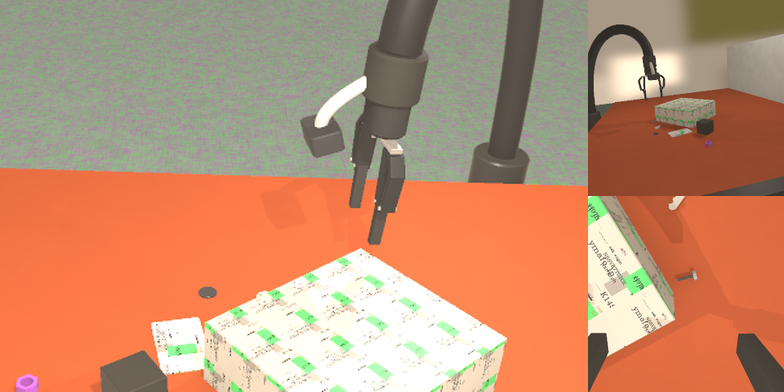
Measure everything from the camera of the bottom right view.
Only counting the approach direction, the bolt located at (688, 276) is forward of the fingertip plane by 4.1 in.
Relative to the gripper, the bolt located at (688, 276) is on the right.
